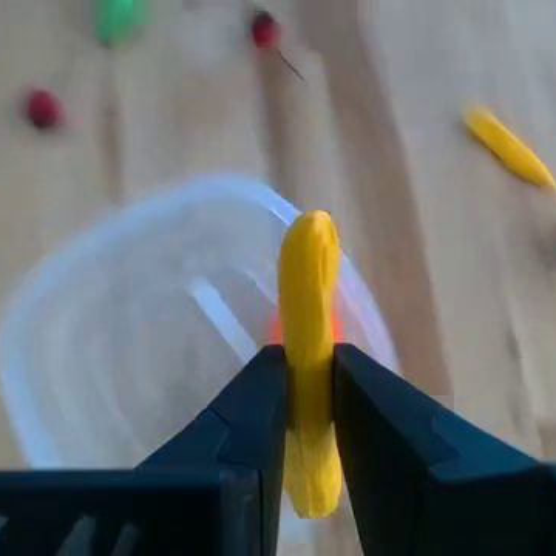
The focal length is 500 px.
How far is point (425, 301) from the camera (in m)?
0.292
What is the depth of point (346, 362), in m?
0.095
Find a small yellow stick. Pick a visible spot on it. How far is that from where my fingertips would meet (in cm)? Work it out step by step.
Where the fingertips would meet: at (312, 366), depth ≈ 10.9 cm
Small yellow stick: at (491, 132), depth ≈ 31.1 cm
Ahead = object depth - fingertip depth = 31.1 - 10.9 = 20.2 cm
Right of the fingertips ≈ 13.1 cm
Down from the fingertips ≈ -11.1 cm
Distance = √(ahead² + right² + down²) = √(20.2² + 13.1² + (-11.1)²) = 26.5 cm
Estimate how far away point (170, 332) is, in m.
0.281
